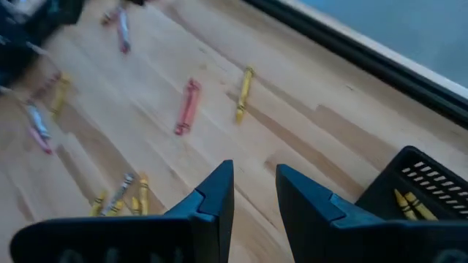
lens-to-black tray located at (417, 182) distance: 10.2 in
Camera frame vertical offset sign from the gripper axis for the black tray located at (417, 182): Down
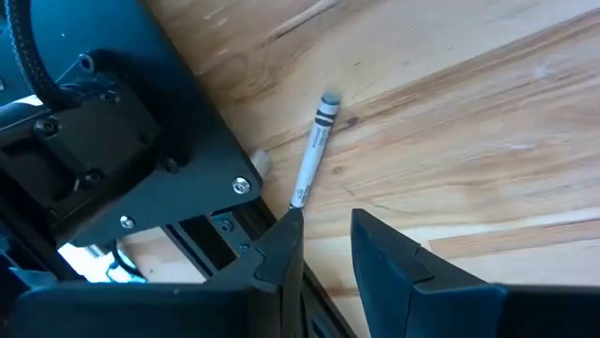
lens-to-thin grey crayon located at (312, 149) distance: 5.9 in
Camera frame vertical offset sign from the gripper axis for the thin grey crayon located at (312, 149): Up
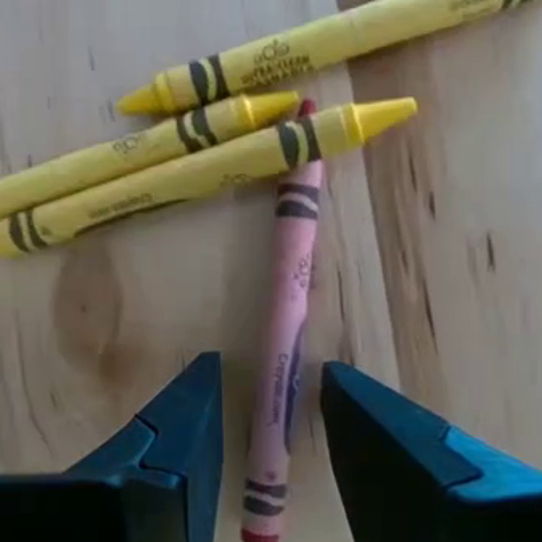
lens-to-pink paper-wrapped crayon located at (285, 354) distance: 4.2 in
